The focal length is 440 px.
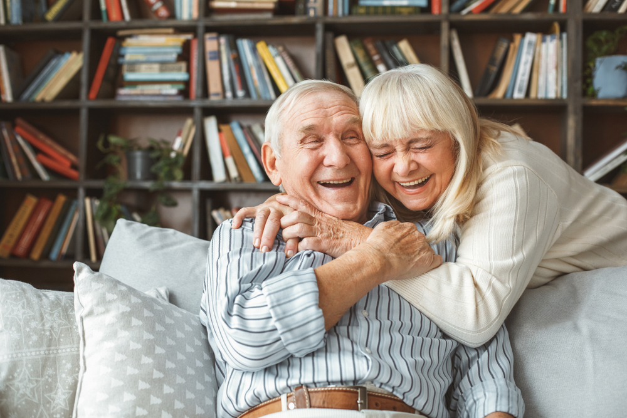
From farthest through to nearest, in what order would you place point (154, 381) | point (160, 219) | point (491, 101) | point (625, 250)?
point (160, 219)
point (491, 101)
point (625, 250)
point (154, 381)

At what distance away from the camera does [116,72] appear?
2.92m

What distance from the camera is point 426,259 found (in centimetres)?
113

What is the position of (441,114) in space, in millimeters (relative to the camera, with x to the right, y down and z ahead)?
(350, -257, 1213)

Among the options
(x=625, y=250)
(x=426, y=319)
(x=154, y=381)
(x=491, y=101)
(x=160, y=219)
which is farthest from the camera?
(x=160, y=219)

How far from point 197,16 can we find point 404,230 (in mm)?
2185

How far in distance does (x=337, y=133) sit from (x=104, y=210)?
1.91 metres

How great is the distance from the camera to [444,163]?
4.18 feet

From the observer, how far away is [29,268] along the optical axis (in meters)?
3.13

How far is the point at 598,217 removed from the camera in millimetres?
1352

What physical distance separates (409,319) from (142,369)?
654mm

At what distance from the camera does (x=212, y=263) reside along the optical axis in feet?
3.70

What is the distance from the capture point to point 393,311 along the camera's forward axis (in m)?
1.14

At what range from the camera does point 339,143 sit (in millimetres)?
1300

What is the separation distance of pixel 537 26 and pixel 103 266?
2.61m

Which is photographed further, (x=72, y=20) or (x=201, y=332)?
(x=72, y=20)

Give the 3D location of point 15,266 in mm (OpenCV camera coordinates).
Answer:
(-2094, 405, 3117)

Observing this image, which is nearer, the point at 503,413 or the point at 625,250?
the point at 503,413

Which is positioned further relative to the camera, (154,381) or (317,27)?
(317,27)

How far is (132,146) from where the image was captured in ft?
9.34

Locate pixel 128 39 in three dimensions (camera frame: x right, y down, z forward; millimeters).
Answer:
(-1157, -1065, 2781)

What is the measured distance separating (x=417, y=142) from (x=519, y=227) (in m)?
0.35

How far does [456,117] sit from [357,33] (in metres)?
1.75
